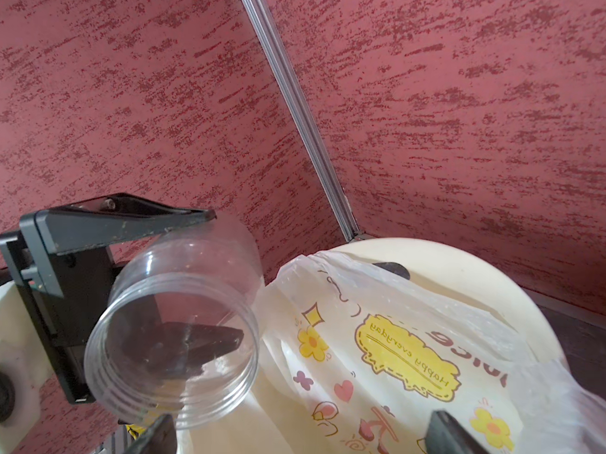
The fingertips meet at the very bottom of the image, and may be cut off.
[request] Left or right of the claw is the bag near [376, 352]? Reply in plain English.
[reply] With the gripper as reference, the bag near [376, 352] sits to the right.
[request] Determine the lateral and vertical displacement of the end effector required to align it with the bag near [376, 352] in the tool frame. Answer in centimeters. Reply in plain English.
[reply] The sideways and vertical offset from the gripper's axis to the bag near [376, 352] is 8.1cm to the right and 14.5cm down.
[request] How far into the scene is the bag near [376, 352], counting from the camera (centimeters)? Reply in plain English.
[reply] In camera coordinates, the bag near [376, 352] has a depth of 33.2cm.
